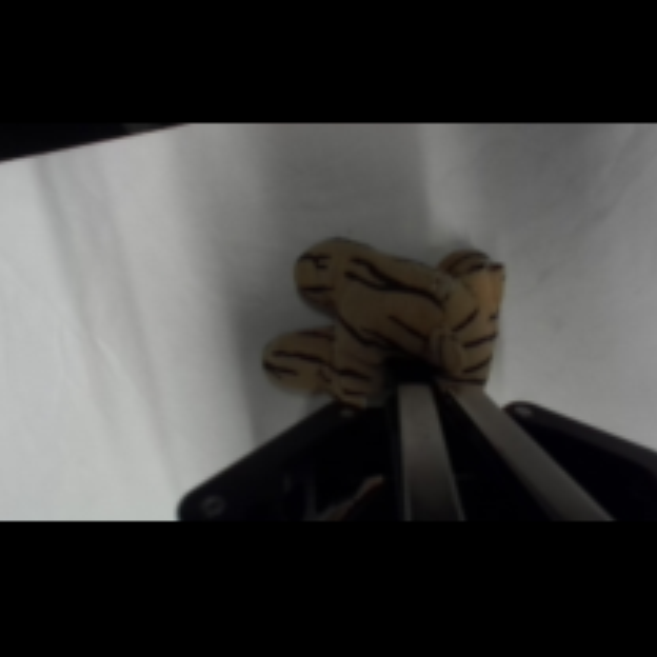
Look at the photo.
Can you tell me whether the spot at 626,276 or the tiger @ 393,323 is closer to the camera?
tiger @ 393,323

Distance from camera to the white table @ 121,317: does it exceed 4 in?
yep

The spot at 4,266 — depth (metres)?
0.185

